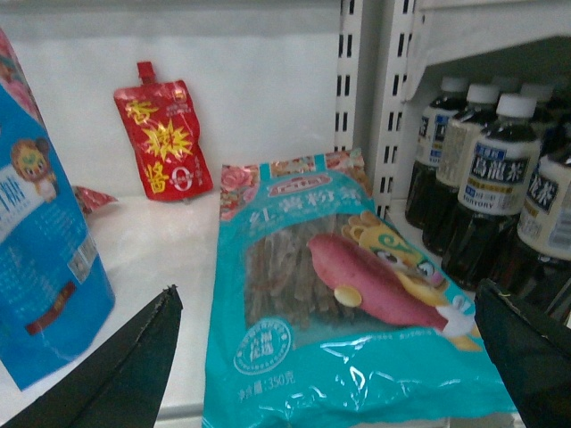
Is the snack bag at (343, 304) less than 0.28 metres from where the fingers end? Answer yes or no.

yes

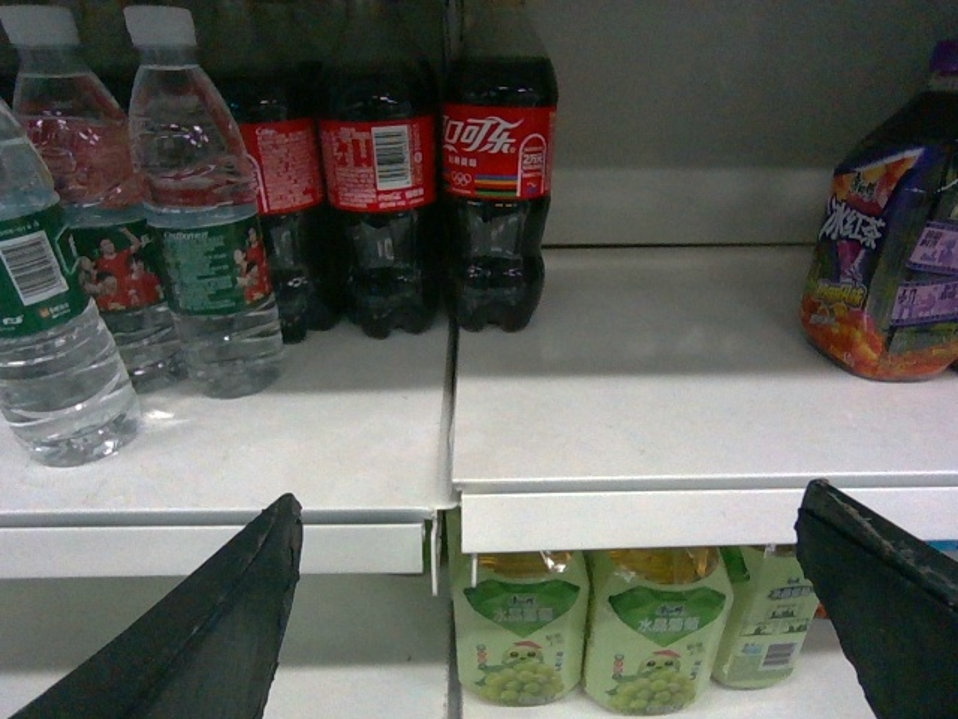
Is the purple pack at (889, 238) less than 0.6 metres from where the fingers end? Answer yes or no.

yes

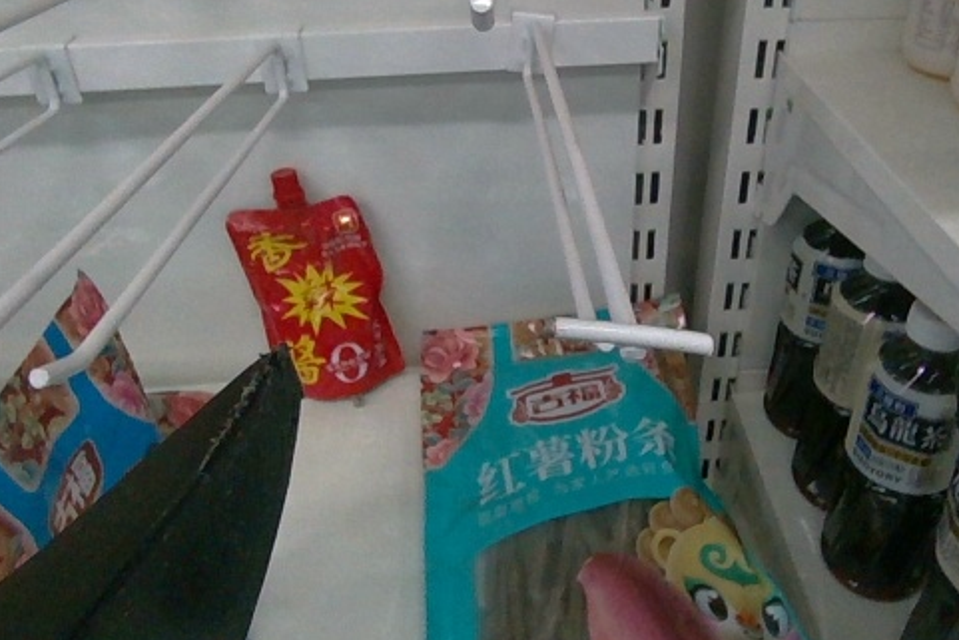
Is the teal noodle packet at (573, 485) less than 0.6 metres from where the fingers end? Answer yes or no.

yes

